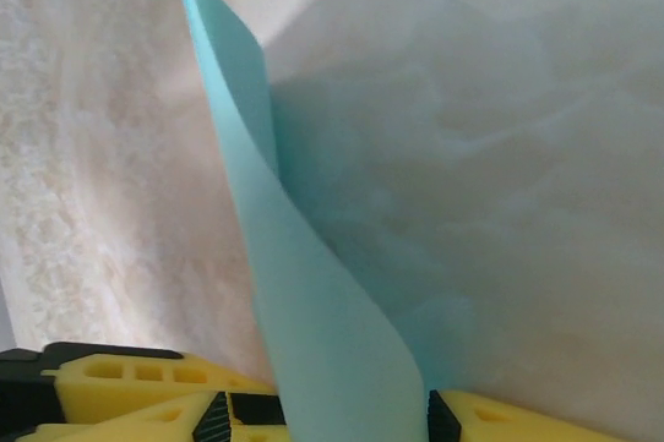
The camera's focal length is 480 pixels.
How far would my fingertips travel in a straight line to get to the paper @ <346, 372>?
0.7 in
